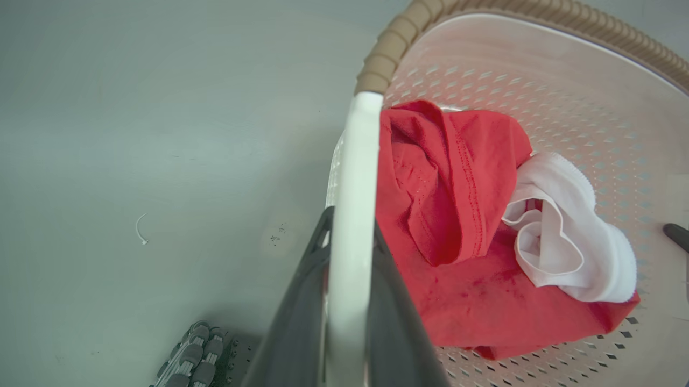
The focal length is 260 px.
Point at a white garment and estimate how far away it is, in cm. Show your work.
Position in the image: (564, 242)
Endpoints: (521, 267), (597, 216)
Size in the image = √((597 - 521)² + (267 - 216)²) = 92 px
Physical size ≈ 6.0 cm
Depth = focal length × physical size / size in the image = 260 × 6.0 / 92 = 17.0 cm
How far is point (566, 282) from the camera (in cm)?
18.4
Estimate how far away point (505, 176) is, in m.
0.19
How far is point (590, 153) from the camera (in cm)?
22.7
